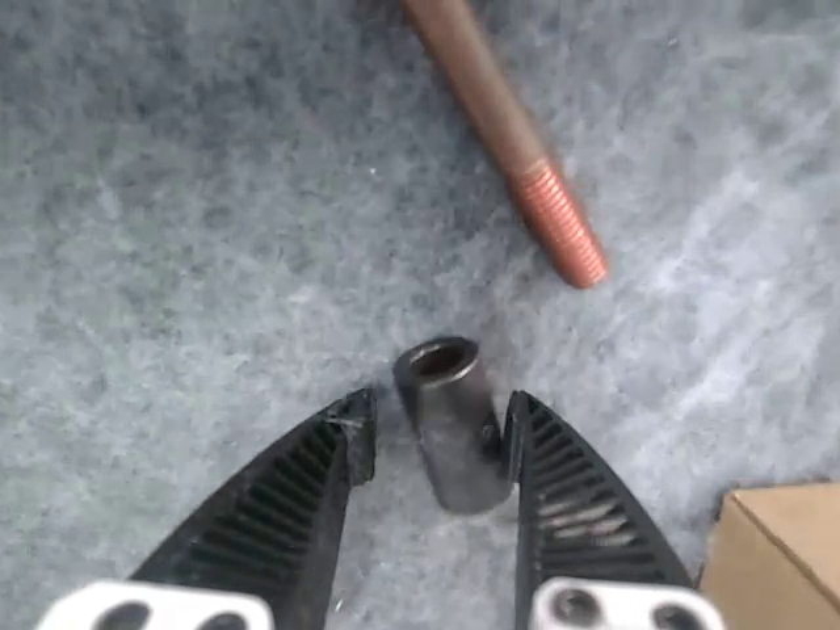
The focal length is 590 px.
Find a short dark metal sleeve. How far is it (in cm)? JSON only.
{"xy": [452, 427], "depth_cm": 12.0}
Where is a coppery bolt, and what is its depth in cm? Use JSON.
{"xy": [507, 137], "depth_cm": 11.2}
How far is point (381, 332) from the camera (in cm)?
12.7
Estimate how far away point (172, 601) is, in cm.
7.2
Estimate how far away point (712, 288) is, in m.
0.133
